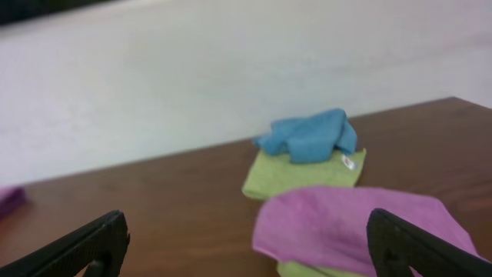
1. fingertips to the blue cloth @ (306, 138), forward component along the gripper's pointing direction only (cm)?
37.5 centimetres
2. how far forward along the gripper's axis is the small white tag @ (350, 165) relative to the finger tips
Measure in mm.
324 millimetres
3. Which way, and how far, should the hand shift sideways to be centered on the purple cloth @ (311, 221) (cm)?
right 8.9 centimetres
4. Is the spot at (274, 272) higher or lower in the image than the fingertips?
lower
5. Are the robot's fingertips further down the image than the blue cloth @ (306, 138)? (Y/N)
Y
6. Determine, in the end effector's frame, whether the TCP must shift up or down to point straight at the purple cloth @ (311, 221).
down
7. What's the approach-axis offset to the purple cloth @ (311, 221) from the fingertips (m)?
0.183 metres
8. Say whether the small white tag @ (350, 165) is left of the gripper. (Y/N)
N
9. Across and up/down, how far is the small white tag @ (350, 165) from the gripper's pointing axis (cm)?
right 19.5 centimetres; down 16.5 centimetres
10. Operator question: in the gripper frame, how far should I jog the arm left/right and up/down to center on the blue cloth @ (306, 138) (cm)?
right 12.0 centimetres; down 13.4 centimetres
